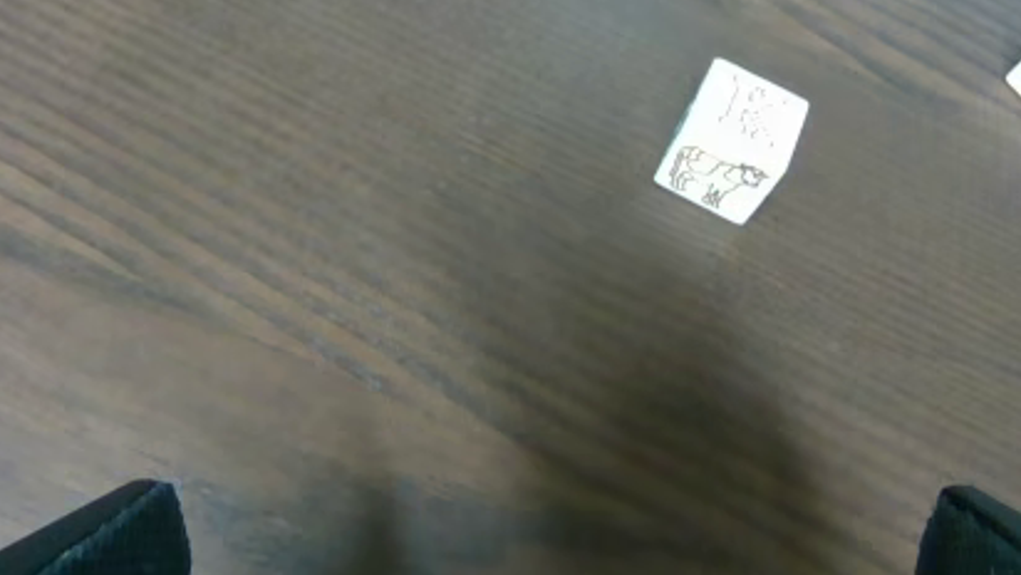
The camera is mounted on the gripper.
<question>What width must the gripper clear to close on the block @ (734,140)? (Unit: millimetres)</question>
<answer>31</answer>
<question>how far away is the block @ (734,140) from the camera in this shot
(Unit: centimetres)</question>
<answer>21.9</answer>
